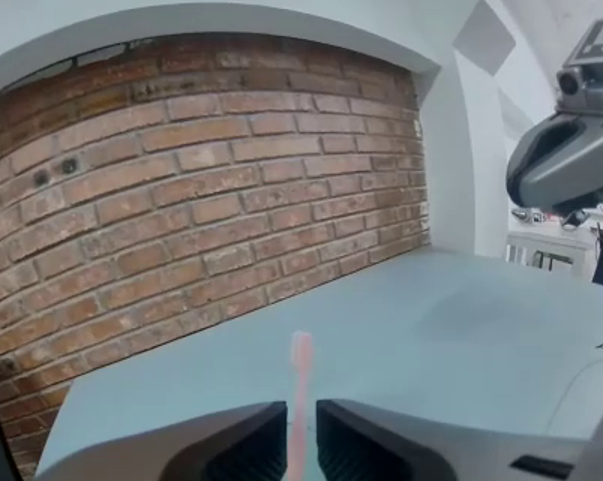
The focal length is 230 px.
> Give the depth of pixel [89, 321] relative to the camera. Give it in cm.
Roughly 34.5 cm
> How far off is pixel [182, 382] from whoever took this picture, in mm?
Roughly 307 mm
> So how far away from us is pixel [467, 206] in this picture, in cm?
Roughly 71.2 cm
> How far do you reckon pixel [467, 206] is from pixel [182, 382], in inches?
Roughly 37.6 in
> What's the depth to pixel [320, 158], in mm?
Roughly 597 mm
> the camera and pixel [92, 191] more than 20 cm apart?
Yep
